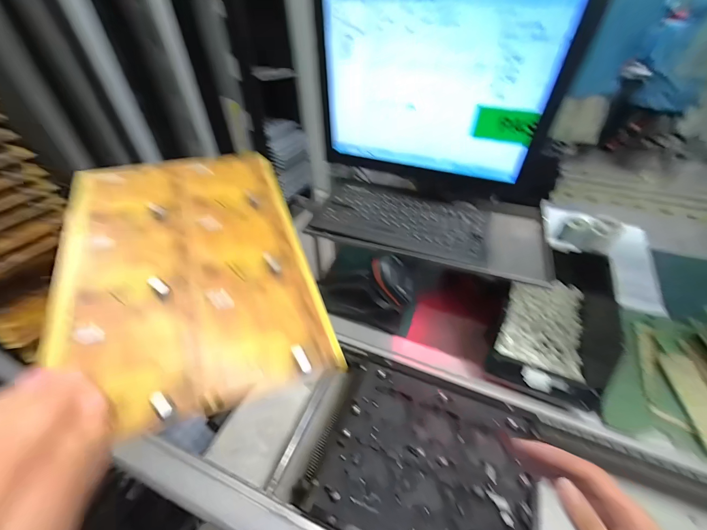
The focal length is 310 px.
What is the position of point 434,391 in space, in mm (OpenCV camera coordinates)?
(126, 197, 476)

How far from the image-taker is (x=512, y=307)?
1.879 feet

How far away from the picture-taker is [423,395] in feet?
1.561

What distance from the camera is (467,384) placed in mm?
481

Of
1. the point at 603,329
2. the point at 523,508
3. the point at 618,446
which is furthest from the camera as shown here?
the point at 603,329

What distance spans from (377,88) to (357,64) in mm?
44

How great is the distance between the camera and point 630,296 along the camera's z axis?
0.601 metres

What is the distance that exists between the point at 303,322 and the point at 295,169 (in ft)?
2.132

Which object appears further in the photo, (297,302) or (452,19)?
(452,19)

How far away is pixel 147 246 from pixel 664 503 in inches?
29.00

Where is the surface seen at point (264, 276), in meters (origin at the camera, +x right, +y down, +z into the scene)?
(-0.060, 0.008, 0.204)

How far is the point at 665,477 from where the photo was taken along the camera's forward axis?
16.27 inches

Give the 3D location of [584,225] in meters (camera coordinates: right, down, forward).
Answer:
(0.457, -0.077, 0.606)

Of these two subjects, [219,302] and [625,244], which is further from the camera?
[625,244]

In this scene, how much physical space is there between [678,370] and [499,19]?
54.8 centimetres

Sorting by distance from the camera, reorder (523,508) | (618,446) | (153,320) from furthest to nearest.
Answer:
(618,446)
(523,508)
(153,320)

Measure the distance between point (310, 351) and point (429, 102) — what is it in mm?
421

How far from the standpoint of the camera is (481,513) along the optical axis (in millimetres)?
373

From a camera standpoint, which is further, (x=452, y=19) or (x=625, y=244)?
(x=625, y=244)

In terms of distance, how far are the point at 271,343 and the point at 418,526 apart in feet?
1.142

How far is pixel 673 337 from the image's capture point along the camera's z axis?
47.9 cm

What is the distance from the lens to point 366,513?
1.230ft

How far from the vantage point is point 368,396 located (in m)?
0.475
